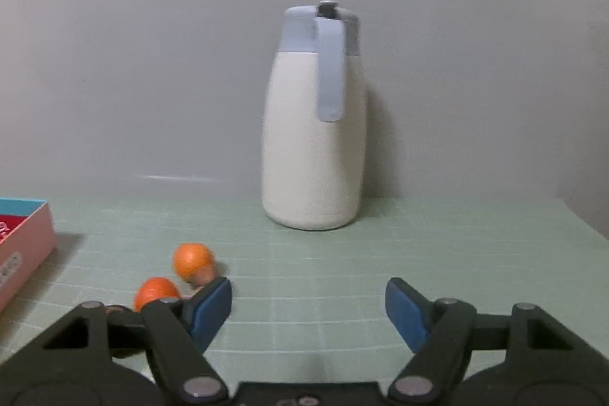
What distance separates the white bottle at (308, 131) from the camera?
383 millimetres
Measure the width of the white bottle at (308, 131) from the image.
118 millimetres
distance camera the cardboard box at (17, 240)
254 millimetres
